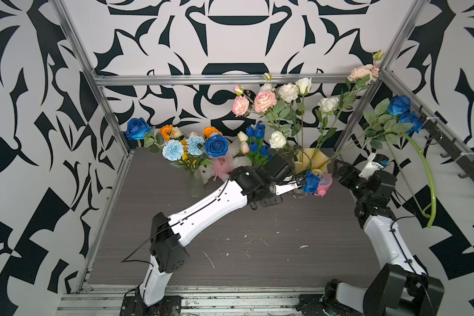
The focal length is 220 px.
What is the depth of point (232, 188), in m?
0.516
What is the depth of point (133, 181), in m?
1.100
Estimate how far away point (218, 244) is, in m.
0.906
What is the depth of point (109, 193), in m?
1.100
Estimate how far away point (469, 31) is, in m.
0.617
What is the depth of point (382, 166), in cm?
69.8
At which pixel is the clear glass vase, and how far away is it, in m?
(194, 190), 1.004 m
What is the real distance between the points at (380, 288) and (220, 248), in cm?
56.1
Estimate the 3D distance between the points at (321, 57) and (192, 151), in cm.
67.1
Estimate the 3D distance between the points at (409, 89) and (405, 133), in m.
0.260
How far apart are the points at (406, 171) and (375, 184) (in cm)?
31.0
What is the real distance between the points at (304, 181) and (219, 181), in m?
0.493
